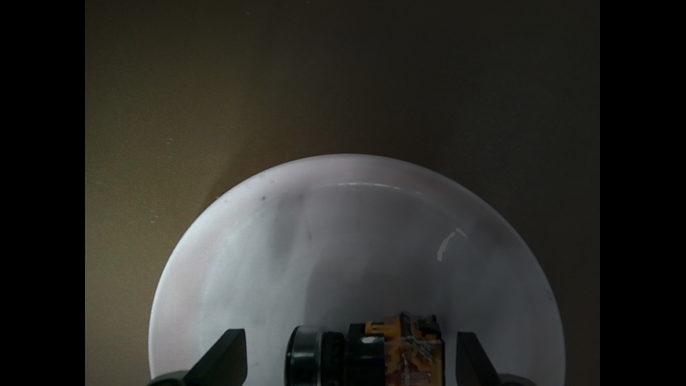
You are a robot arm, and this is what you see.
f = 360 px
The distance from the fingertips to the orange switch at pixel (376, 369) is 20 mm.
